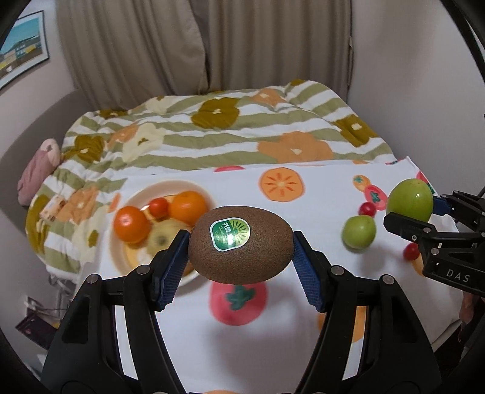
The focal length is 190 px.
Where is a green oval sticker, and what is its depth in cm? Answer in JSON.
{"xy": [241, 244], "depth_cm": 9.1}
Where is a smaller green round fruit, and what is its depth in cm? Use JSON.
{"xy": [359, 232], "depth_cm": 21.1}
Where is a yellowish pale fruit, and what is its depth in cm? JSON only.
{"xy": [163, 236], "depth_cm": 20.6}
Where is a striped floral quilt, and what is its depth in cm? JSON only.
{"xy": [230, 133], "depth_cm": 77.7}
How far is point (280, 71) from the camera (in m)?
1.108
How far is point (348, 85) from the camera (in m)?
1.085
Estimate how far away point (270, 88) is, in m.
1.065
